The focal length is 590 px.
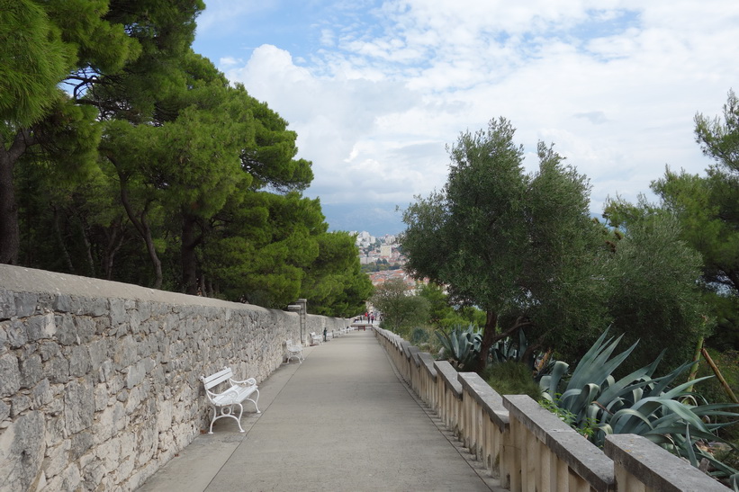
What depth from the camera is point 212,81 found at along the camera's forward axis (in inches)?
693

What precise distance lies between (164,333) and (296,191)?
13848 millimetres

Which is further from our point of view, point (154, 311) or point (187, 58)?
point (187, 58)

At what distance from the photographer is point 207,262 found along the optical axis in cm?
1744

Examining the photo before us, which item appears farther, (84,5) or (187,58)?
(187,58)

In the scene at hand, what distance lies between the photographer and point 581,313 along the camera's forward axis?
1132 cm

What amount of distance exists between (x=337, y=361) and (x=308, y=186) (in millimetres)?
6085

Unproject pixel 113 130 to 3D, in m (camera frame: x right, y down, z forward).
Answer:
(-4.21, -1.90, 9.70)

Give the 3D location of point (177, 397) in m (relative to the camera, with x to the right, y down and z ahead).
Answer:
(-2.22, 1.75, 6.82)

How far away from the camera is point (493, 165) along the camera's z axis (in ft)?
37.3

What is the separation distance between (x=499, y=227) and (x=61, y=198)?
11.7 meters

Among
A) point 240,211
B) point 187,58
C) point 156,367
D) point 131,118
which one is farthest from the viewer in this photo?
point 240,211

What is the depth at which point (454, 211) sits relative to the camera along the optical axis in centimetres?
1198

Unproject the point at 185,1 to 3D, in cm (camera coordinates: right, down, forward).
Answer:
(-302, -403, 969)

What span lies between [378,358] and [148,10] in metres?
14.6

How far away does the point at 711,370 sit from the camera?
1285 centimetres

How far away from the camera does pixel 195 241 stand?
16.6m

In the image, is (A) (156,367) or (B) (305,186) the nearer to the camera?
(A) (156,367)

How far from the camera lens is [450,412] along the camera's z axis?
806 cm

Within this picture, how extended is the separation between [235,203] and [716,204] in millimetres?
13552

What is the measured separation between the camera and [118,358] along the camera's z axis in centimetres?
498

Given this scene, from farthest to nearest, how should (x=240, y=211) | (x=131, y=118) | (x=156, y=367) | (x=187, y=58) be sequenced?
(x=240, y=211), (x=187, y=58), (x=131, y=118), (x=156, y=367)

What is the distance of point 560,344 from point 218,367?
689 cm
